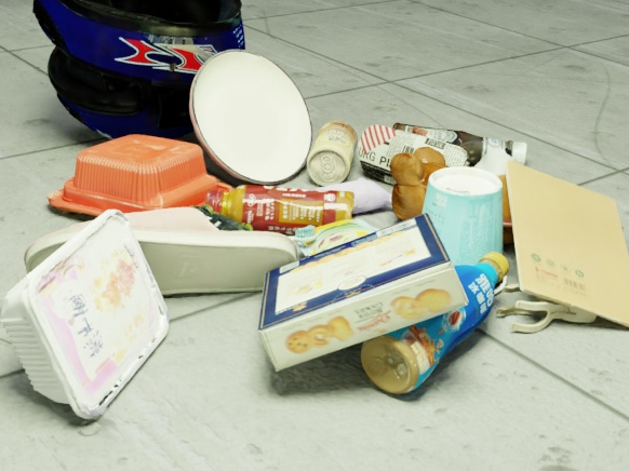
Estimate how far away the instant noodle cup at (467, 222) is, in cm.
108.3
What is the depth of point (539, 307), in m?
0.997
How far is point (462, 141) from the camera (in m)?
1.408
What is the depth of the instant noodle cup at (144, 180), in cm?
121.9
